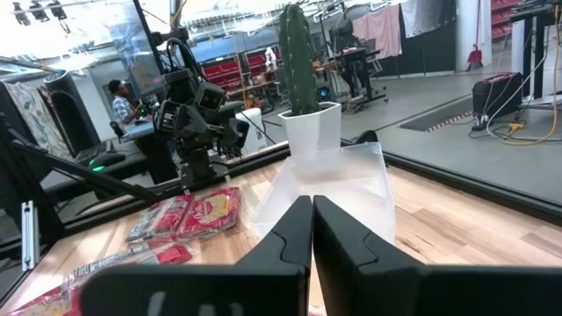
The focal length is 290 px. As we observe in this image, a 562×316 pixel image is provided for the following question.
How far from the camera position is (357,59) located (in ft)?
15.37

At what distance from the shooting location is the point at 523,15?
2550 mm

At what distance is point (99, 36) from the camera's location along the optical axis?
4000mm

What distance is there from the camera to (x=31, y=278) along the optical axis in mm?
523

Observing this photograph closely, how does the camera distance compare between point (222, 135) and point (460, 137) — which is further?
point (460, 137)

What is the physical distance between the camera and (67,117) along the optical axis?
148.3 centimetres

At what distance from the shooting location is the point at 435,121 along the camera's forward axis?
3.33m

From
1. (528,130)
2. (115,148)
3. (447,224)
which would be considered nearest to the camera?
(447,224)

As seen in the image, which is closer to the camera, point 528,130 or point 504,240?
point 504,240

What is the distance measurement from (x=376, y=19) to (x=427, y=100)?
64.00 inches

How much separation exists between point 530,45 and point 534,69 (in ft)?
0.77

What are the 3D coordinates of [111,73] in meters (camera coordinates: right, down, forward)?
(-2.549, -1.287, 4.172)

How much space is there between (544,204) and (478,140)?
2781 mm

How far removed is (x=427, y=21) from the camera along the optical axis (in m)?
4.72

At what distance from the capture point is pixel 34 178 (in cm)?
62.2

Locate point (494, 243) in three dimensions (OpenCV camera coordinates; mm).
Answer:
(240, 95, 323)

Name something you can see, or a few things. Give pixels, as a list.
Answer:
- person (118,101)

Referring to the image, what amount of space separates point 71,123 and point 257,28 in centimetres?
379.7
